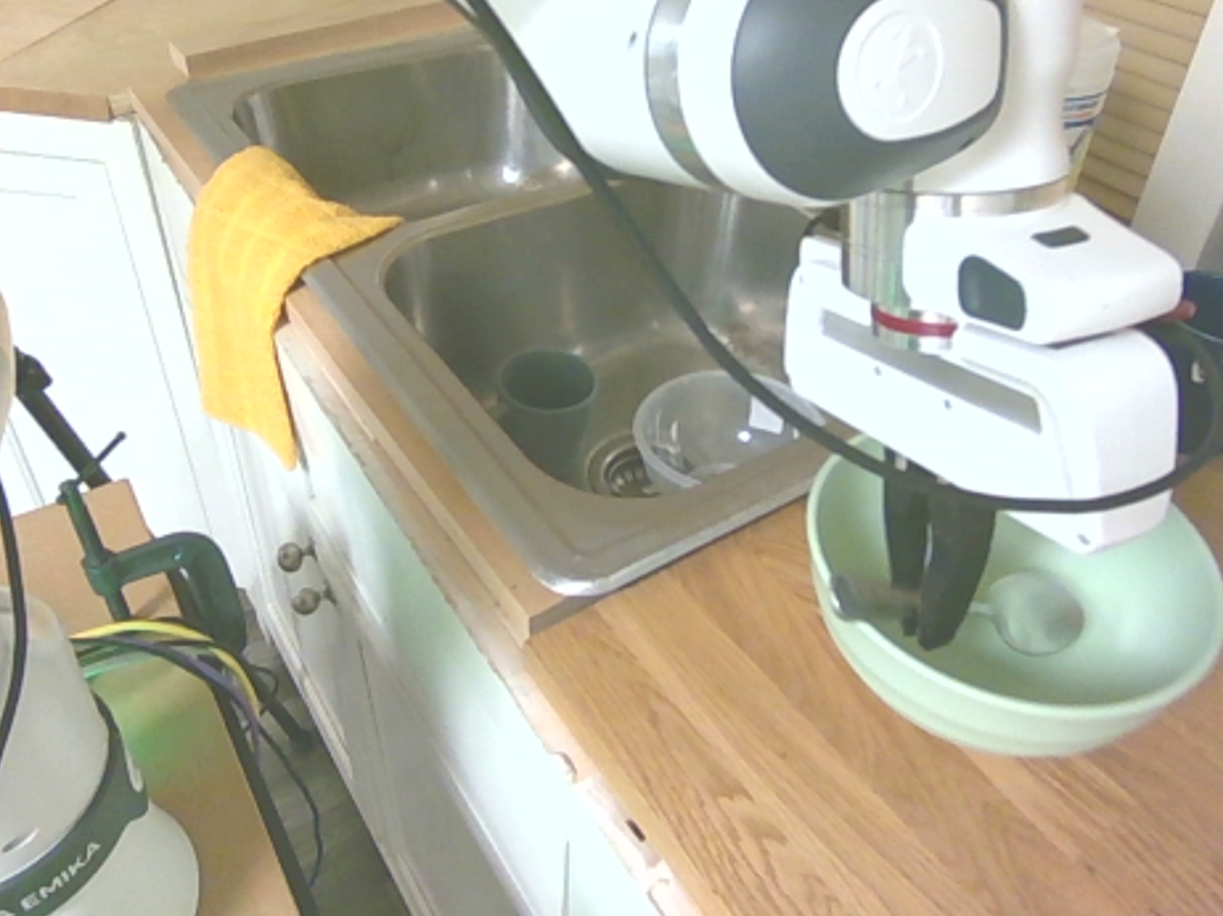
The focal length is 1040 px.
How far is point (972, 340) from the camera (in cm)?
38.8
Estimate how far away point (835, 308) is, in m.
0.491
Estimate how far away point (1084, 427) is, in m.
0.354
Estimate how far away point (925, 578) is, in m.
0.471
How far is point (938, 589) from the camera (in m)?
0.464
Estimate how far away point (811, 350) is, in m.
0.512
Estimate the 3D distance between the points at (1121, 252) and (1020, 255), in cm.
3.7
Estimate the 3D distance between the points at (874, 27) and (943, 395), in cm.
17.4
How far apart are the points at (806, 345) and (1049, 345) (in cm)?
16.2
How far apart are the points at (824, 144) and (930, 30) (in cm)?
4.8
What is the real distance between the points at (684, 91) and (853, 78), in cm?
5.6
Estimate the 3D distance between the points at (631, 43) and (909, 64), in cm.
9.5
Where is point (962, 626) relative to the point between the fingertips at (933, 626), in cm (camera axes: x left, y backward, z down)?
-1.0, 0.9, -0.2
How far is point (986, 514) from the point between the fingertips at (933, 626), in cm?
7.2
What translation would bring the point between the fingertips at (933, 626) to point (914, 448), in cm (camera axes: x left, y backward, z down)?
2.3, 4.0, -8.8
